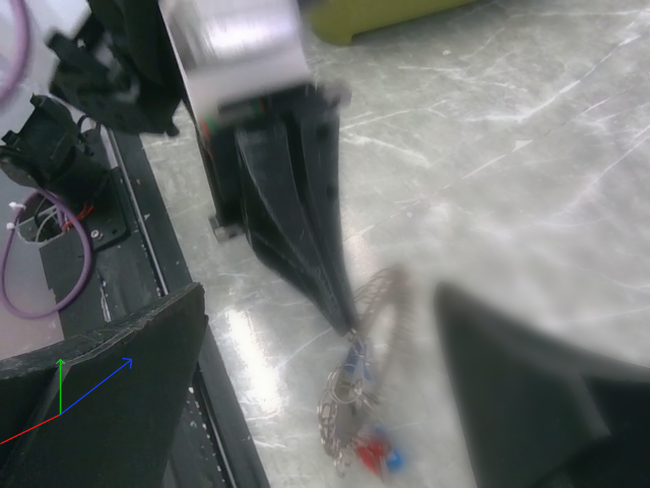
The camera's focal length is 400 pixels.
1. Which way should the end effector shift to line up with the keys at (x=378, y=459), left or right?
Right!
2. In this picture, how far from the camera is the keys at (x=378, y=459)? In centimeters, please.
35.7 cm or so.
